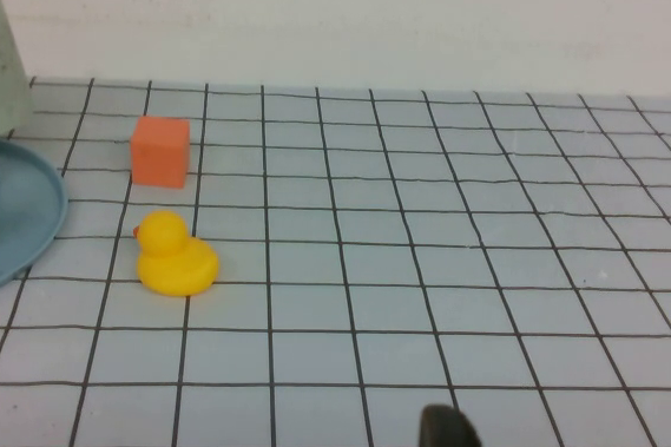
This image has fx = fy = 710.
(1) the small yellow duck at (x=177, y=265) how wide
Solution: 4.9 centimeters
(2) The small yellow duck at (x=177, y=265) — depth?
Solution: 38.2 centimeters
